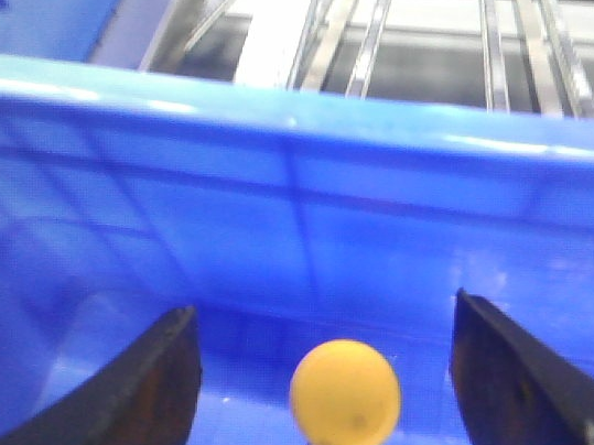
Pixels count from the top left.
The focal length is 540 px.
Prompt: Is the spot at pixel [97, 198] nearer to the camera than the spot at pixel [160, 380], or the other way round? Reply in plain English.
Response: The nearer one is the spot at pixel [160, 380].

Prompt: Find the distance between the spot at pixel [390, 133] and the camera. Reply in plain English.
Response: Looks like 137 millimetres.

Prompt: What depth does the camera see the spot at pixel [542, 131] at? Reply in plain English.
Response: Close to 132 millimetres.

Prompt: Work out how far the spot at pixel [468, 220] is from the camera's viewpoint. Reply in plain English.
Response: It's 159 millimetres away.

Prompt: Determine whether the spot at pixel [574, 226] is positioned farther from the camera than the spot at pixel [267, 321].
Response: no

